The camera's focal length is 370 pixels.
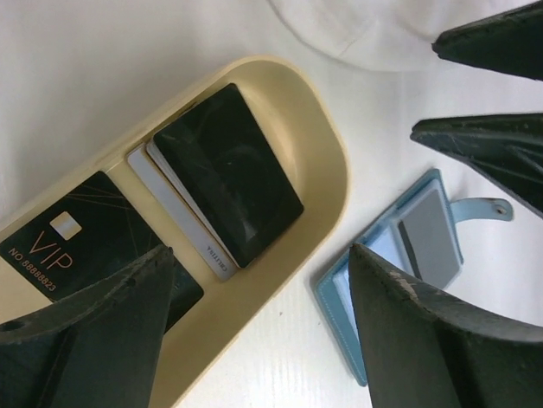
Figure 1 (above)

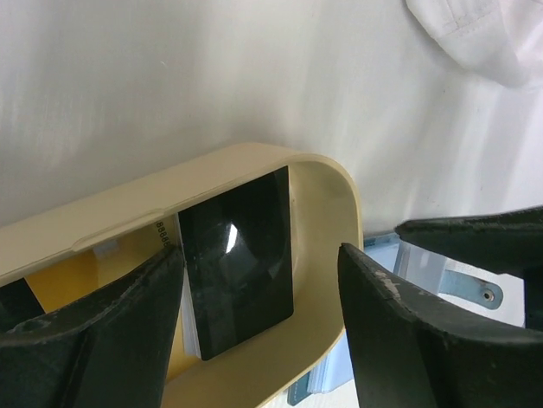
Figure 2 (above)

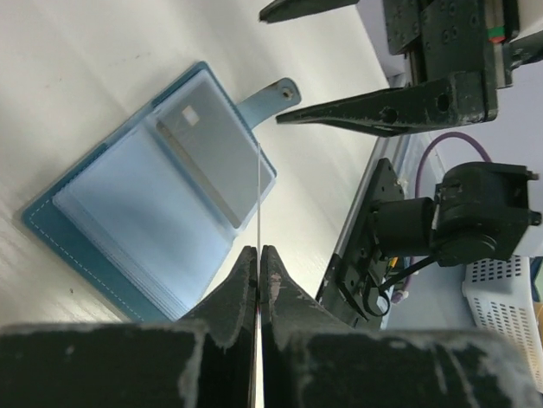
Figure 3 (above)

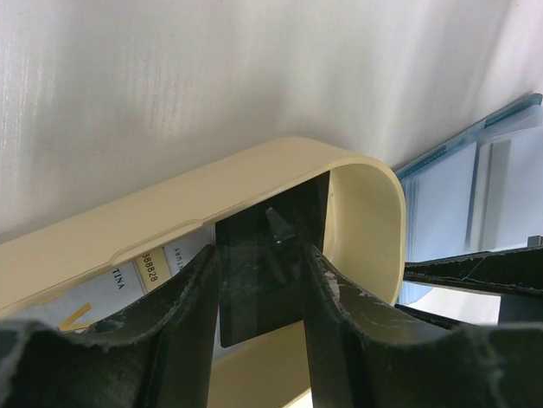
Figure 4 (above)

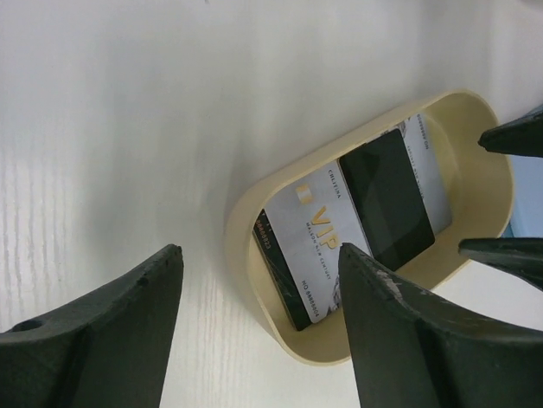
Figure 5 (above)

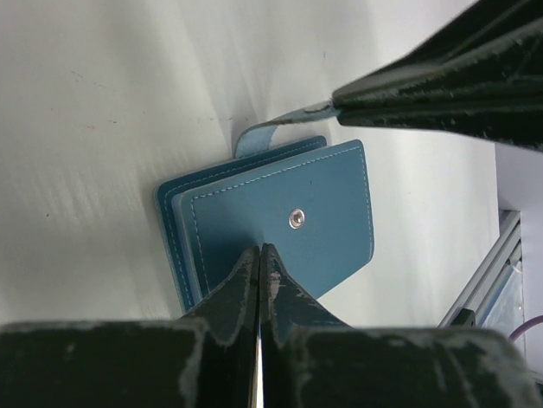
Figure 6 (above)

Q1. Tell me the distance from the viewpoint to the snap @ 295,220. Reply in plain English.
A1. The distance between the lens and the snap @ 295,220 is 16.3 centimeters.

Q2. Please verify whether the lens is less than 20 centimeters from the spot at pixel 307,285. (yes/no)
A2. yes

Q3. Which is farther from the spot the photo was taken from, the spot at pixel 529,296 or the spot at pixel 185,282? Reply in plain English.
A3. Between the spot at pixel 185,282 and the spot at pixel 529,296, the one that lies farther from the camera is the spot at pixel 529,296.

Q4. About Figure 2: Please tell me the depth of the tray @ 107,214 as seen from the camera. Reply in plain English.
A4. Relative to the camera, the tray @ 107,214 sits at a depth of 11.1 centimeters.

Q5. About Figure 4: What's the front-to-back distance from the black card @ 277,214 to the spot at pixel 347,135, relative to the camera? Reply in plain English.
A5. Along the viewing axis, the spot at pixel 347,135 lies beyond the black card @ 277,214 by 2.4 centimeters.

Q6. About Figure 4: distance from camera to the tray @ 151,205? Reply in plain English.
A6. Along the camera's viewing axis, the tray @ 151,205 is 11.9 centimeters out.

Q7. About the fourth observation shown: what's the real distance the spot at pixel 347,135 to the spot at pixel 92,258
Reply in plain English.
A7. Between the spot at pixel 347,135 and the spot at pixel 92,258, the distance is 12.5 centimeters.

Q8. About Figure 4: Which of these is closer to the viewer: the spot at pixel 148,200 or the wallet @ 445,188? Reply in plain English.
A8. Between the spot at pixel 148,200 and the wallet @ 445,188, the one that comes first in depth is the spot at pixel 148,200.

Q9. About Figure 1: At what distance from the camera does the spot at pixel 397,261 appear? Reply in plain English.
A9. The spot at pixel 397,261 sits 28.5 centimeters from the camera.

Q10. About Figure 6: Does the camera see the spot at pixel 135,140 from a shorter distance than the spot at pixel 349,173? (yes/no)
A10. yes

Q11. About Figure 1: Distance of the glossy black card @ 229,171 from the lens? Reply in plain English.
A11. Along the camera's viewing axis, the glossy black card @ 229,171 is 19.5 centimeters out.

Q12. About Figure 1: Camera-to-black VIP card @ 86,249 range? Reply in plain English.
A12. Measured from the camera, the black VIP card @ 86,249 is 16.8 centimeters away.

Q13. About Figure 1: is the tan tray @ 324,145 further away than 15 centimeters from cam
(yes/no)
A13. yes

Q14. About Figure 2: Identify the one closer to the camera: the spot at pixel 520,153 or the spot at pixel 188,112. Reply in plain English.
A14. Between the spot at pixel 520,153 and the spot at pixel 188,112, the lens is nearest to the spot at pixel 188,112.

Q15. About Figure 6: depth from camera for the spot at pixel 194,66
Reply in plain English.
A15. The picture puts the spot at pixel 194,66 at a depth of 15.1 centimeters.

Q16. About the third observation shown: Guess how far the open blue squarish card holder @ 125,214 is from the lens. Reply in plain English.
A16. The distance between the camera and the open blue squarish card holder @ 125,214 comes out to 19.1 centimeters.

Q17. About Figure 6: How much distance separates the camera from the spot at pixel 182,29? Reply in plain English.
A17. The spot at pixel 182,29 lies at roughly 14.6 centimeters from the camera.

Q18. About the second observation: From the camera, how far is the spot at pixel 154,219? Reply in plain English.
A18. The distance between the camera and the spot at pixel 154,219 comes out to 10.4 centimeters.

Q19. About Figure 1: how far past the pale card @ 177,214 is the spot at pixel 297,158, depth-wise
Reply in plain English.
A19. Along the optical axis, the spot at pixel 297,158 is offset behind the pale card @ 177,214 by 3.5 centimeters.

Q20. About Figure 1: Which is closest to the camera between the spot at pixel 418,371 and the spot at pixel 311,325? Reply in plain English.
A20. For the spot at pixel 418,371 versus the spot at pixel 311,325, closer to the camera is the spot at pixel 418,371.

